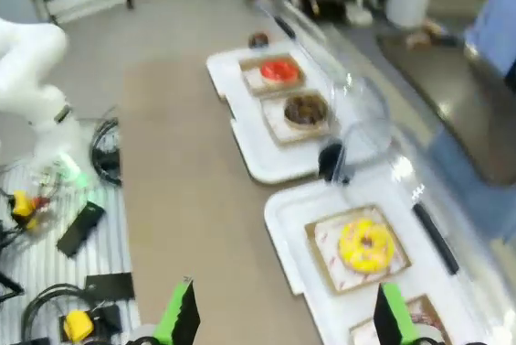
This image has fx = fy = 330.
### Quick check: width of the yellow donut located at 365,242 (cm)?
9.1 cm

